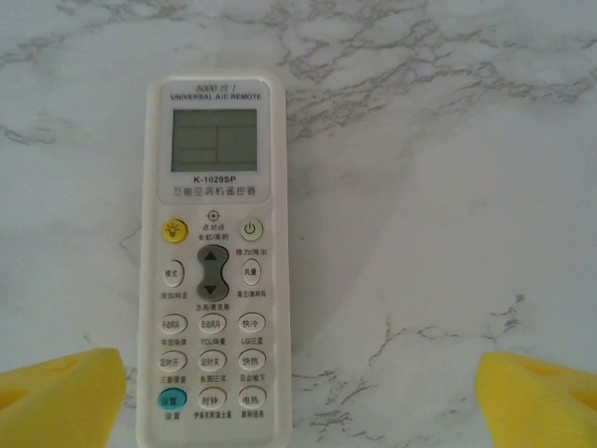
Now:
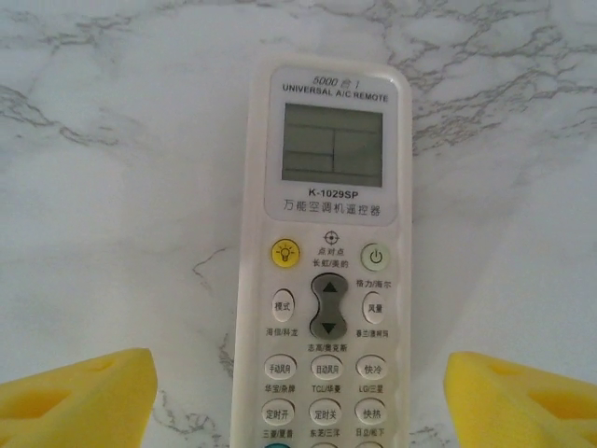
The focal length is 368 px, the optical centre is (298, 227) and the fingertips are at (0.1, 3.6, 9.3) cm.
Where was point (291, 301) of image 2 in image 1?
[180, 270]
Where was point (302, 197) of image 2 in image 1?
[188, 184]
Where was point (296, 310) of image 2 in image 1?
[185, 277]
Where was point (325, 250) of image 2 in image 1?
[208, 226]
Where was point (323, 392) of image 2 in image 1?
[211, 344]
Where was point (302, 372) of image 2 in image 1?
[192, 328]
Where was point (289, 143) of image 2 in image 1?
[179, 141]
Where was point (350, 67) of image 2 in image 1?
[228, 74]
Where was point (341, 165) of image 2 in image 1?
[224, 155]
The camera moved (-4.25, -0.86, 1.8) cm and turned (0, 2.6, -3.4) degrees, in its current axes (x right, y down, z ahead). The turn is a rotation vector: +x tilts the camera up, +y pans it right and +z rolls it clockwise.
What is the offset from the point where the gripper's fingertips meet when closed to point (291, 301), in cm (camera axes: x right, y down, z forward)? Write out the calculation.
Same point in image 1: (180, 270)
Lens distortion: small
Without the rotation = (180, 270) rotated by (0, -2.6, 3.4) degrees = (159, 263)
Parallax in x = 159 − 291 = -132 px
Pixels from centre = 159 − 298 = -139 px
Depth = (focal length × move right − pixels from centre × move ahead) / parallax = (368 × (-4.25) − (-139) × 1.8) / (-132) = (-1564 − (-250.2)) / (-132) = -1313.8 / (-132) = 10.0 cm
Right of the camera = (x − centre x) × depth / focal length = (291 − 298) × 10.0 / 368 = -0.2 cm
Down from the camera = (y − centre y) × depth / focal length = (301 − 227) × 10.0 / 368 = 2.0 cm
Offset = (right, down, depth) − fingertips = (-0.2, 2.0, 10.0) − (0.1, 3.6, 9.3) = (-0.3, -1.6, 0.7) cm
Between the fingers? maybe
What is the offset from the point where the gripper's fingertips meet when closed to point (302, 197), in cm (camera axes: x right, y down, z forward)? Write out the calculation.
Same point in image 1: (188, 184)
Lens distortion: small
Without the rotation = (188, 184) rotated by (0, -2.6, 3.4) degrees = (172, 176)
Parallax in x = 172 − 302 = -130 px
Pixels from centre = 172 − 298 = -126 px
Depth = (focal length × move right − pixels from centre × move ahead) / parallax = (368 × (-4.25) − (-126) × 1.8) / (-130) = (-1564 − (-226.8)) / (-130) = -1337.2 / (-130) = 10.3 cm
Right of the camera = (x − centre x) × depth / focal length = (302 − 298) × 10.3 / 368 = 0.1 cm
Down from the camera = (y − centre y) × depth / focal length = (197 − 227) × 10.3 / 368 = -0.8 cm
Offset = (right, down, depth) − fingertips = (0.1, -0.8, 10.3) − (0.1, 3.6, 9.3) = (0.0, -4.4, 1.0) cm
Between the fingers? no
